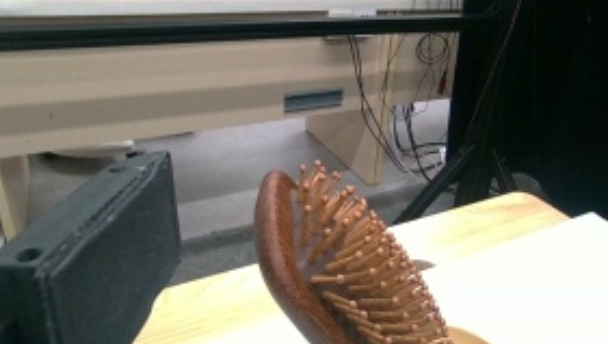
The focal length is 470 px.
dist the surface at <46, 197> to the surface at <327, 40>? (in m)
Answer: 1.066 metres
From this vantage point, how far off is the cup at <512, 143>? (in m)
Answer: Not in this picture
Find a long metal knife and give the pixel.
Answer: Not in view
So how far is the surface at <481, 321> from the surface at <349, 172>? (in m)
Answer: 1.494 metres
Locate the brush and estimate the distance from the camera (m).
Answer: <340, 280>, 0.160 metres
